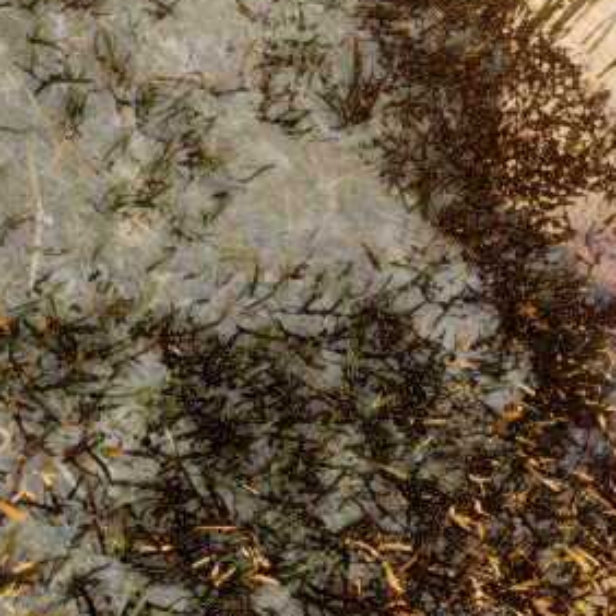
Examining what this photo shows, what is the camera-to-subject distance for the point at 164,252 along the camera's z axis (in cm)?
474

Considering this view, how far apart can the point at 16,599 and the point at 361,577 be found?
2.24m

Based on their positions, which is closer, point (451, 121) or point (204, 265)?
point (204, 265)

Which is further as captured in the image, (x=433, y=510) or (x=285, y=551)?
(x=433, y=510)

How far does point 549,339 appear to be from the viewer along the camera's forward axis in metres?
6.20

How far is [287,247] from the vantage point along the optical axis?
5386 mm

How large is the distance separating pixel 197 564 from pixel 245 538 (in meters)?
0.42

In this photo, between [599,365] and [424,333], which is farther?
[599,365]

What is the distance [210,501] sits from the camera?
4.31 meters

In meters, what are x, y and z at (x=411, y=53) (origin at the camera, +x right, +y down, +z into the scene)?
(1.15, -2.77, 7.41)

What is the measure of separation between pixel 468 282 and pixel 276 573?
10.3ft

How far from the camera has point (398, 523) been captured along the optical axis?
5.06 meters

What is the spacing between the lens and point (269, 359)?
14.7 feet

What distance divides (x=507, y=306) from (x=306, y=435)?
2470 mm

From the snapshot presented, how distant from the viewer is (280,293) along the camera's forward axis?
4727mm

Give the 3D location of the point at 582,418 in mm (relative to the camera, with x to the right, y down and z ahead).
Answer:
(2609, 1035, 6416)

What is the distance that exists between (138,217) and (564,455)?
4331 millimetres

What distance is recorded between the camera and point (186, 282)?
4.76 metres

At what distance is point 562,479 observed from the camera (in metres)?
6.04

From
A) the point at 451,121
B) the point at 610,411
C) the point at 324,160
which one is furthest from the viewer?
the point at 451,121

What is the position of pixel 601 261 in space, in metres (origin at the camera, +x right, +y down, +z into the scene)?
(3.04, -0.49, 6.90)

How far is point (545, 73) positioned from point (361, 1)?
2324 millimetres

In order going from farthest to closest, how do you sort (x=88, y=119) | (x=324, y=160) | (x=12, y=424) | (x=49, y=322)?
1. (x=324, y=160)
2. (x=88, y=119)
3. (x=49, y=322)
4. (x=12, y=424)
